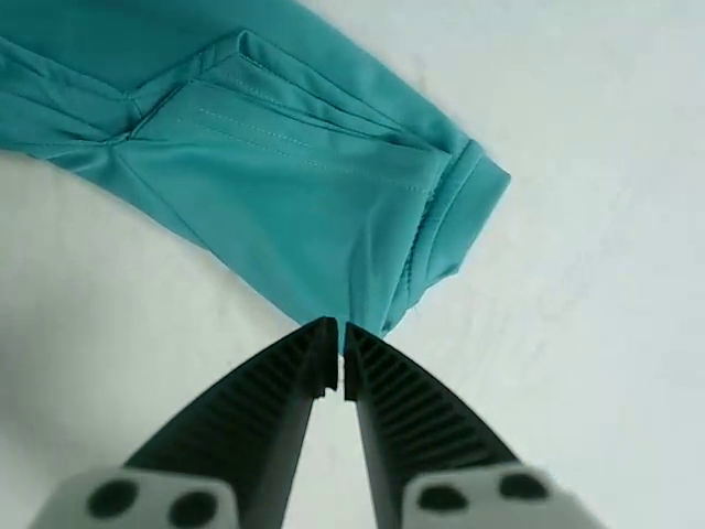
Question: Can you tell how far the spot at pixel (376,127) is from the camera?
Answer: Approx. 0.223 m

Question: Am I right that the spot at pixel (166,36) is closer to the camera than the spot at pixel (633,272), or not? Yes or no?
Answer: Yes

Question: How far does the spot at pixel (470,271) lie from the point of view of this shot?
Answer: Approx. 0.243 m

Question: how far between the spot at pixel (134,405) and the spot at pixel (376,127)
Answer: Approx. 0.171 m

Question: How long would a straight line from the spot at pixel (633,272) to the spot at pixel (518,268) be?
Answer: Approx. 0.061 m

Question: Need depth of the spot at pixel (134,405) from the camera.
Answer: Approx. 0.234 m

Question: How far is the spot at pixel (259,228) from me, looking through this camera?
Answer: Approx. 0.224 m

